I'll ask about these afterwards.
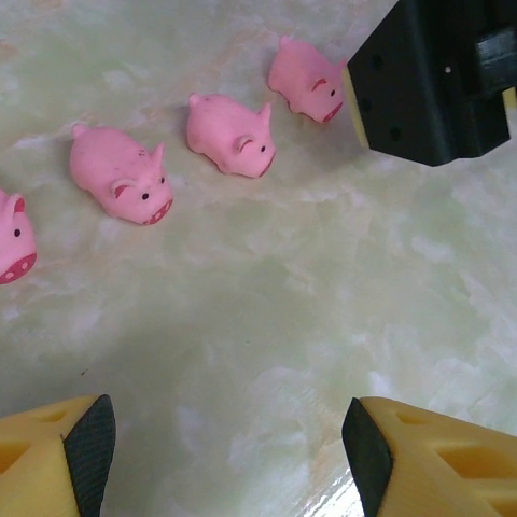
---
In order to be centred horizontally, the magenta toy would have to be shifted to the right.
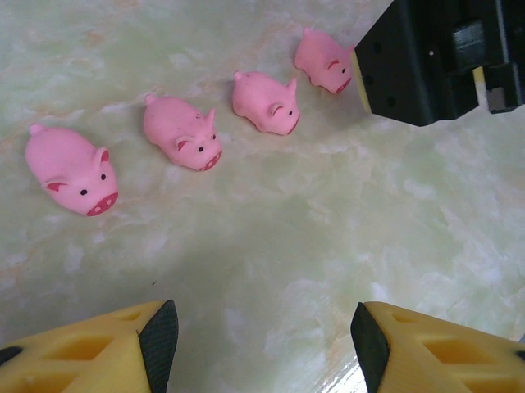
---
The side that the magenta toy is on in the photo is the left.
